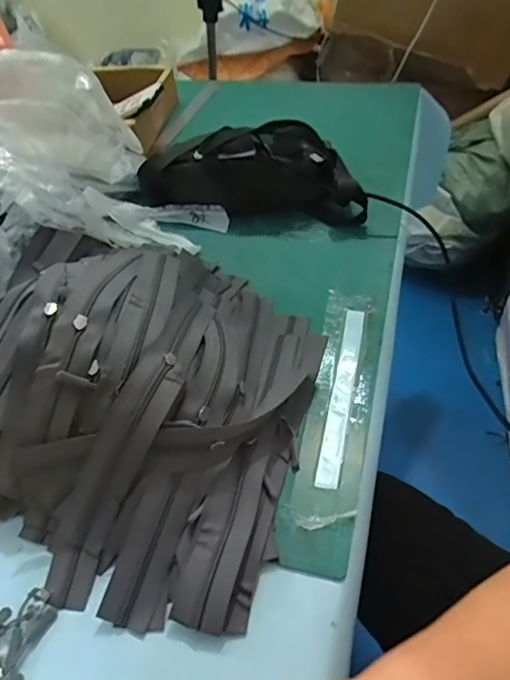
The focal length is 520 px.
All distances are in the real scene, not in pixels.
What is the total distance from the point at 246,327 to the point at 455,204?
113.5 centimetres

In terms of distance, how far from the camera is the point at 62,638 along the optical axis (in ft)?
1.239

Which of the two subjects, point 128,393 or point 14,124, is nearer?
point 128,393

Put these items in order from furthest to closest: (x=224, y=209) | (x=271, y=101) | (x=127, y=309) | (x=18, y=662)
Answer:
(x=271, y=101)
(x=224, y=209)
(x=127, y=309)
(x=18, y=662)

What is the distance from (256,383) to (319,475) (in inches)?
4.14

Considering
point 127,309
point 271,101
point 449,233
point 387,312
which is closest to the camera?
point 127,309

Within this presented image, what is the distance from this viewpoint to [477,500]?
116.1 cm

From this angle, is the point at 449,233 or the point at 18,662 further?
the point at 449,233

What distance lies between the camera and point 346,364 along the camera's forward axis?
1.709ft

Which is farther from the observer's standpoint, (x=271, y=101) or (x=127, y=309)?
(x=271, y=101)

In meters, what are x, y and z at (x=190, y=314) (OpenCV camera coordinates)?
(-0.063, -0.025, 0.506)

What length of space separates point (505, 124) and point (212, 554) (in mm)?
1409

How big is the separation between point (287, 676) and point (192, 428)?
18.5cm

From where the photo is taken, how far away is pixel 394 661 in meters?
0.296

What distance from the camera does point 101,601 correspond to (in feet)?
1.257

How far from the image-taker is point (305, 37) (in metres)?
1.632

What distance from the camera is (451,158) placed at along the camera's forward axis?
144.4cm

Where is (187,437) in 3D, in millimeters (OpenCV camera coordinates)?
(-54, 78, 414)

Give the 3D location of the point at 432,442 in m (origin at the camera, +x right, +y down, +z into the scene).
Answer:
(0.413, 0.239, 1.206)

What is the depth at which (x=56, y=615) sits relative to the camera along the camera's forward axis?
38.9 centimetres

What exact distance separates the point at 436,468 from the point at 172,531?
3.014 ft

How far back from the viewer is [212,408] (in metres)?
0.446

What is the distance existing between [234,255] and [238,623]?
1.421 feet
